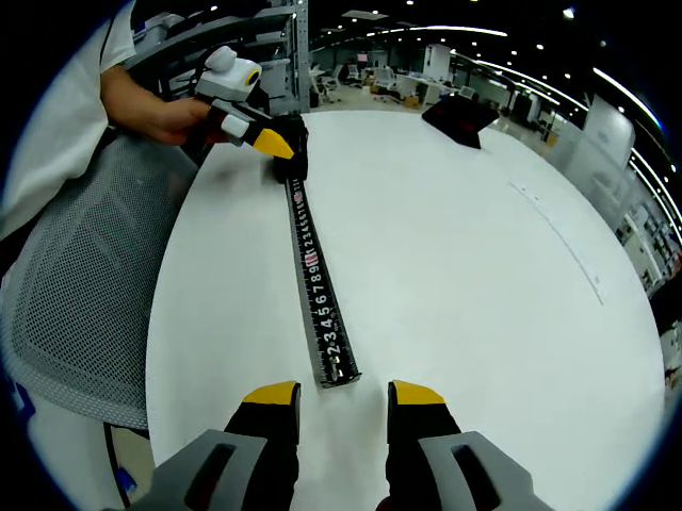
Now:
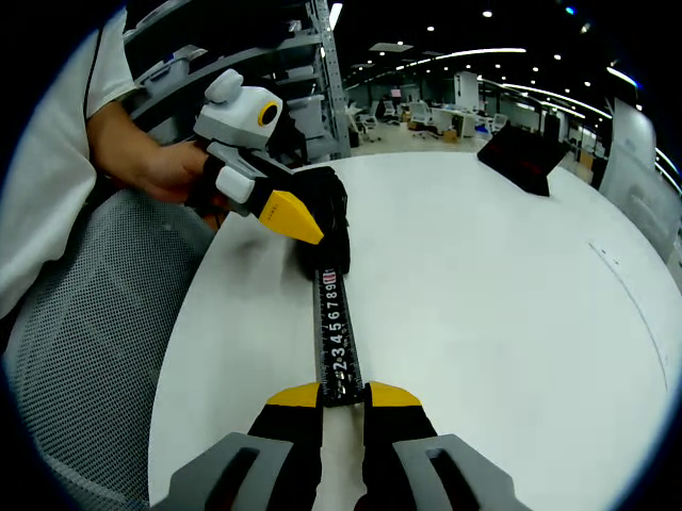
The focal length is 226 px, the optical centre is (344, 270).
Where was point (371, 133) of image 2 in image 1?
[331, 94]
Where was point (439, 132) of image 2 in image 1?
[401, 97]
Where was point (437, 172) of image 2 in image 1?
[382, 126]
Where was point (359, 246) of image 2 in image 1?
[313, 169]
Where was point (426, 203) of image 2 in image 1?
[367, 145]
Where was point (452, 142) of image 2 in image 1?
[413, 107]
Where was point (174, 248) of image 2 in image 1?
[167, 181]
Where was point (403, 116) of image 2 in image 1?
[366, 80]
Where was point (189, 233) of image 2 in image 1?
[178, 170]
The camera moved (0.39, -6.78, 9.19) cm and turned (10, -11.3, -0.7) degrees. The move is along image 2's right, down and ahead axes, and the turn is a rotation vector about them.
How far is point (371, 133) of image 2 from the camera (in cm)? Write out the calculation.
Same point in image 1: (331, 94)
Lens distortion: too large to triangulate
Depth by eye: about 378.6 cm
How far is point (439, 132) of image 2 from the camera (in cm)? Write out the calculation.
Same point in image 1: (401, 97)
Lens distortion: too large to triangulate
Depth by eye: about 335.2 cm
